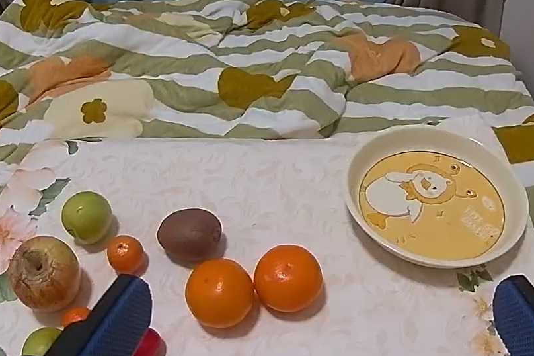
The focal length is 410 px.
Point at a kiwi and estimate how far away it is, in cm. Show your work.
Location: (192, 233)
Edges: (189, 209), (189, 262)
Apparent size = 262 - 209 = 53 px
True size: about 4.9 cm
Distance = focal length * true size / apparent size = 410 * 4.9 / 53 = 37.9 cm
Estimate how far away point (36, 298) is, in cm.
27.7
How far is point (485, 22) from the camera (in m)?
1.41
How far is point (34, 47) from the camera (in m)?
0.96
